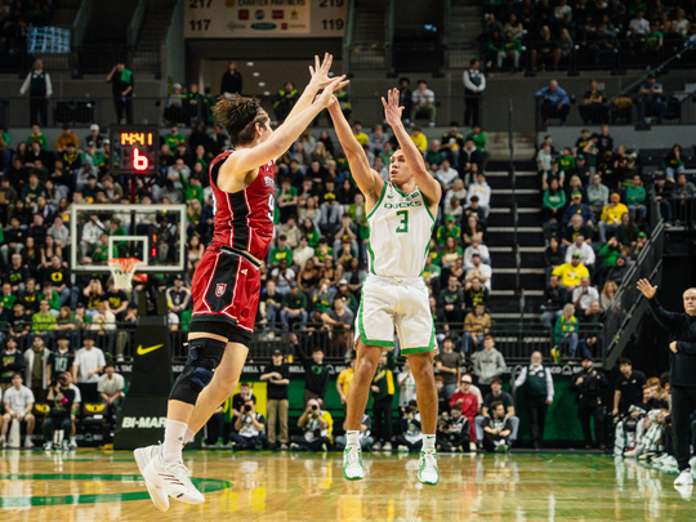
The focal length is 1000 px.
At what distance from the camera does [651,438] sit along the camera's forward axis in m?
16.4

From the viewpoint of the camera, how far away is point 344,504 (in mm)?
8961

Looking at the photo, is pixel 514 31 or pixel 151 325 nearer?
pixel 151 325

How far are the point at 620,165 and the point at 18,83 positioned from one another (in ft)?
58.5

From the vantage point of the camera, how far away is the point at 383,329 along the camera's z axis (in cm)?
779

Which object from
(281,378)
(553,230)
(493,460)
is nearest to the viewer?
(493,460)

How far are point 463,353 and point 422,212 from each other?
11.4 m

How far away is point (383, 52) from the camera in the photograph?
100.0ft

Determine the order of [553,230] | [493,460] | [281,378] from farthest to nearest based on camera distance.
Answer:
[553,230] > [281,378] > [493,460]

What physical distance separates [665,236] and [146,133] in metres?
10.8

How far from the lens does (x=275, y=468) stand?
44.2 ft

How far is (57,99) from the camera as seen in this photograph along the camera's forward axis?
92.3 feet

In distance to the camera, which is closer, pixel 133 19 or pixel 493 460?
pixel 493 460

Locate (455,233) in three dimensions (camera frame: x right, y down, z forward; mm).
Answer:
(2385, -600, 22084)

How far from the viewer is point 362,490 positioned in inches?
404

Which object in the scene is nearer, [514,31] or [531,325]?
[531,325]

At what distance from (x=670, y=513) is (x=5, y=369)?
45.6ft

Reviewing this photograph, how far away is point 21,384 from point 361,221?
26.8 feet

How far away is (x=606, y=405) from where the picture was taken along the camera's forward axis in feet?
62.1

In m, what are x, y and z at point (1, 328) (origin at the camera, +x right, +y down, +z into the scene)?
(-7.06, 1.37, 20.29)

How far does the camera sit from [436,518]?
8.02 m

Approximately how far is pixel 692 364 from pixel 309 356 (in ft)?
29.4

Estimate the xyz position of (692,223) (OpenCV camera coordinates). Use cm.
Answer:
(708, -77, 2049)
